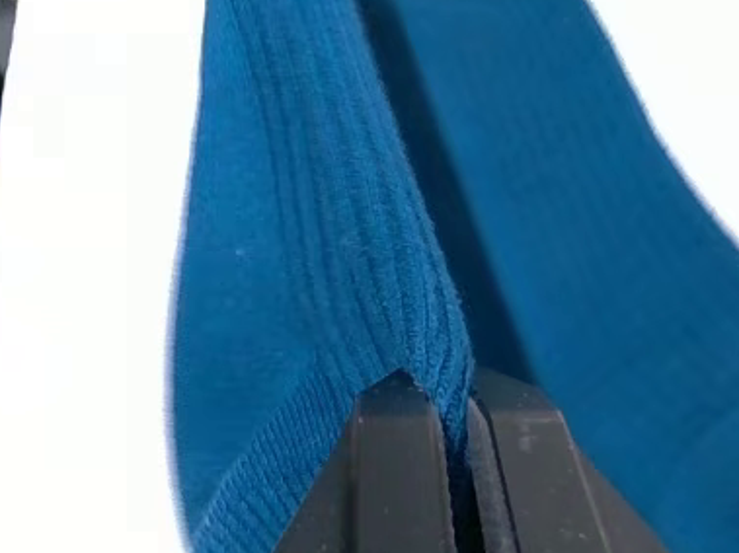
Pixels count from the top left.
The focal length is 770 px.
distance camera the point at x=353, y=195 About 12.7 cm.
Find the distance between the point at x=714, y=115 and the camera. Estimated at 15.4 cm.
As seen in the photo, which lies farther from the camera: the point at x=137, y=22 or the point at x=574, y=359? The point at x=137, y=22 is the more distant one.
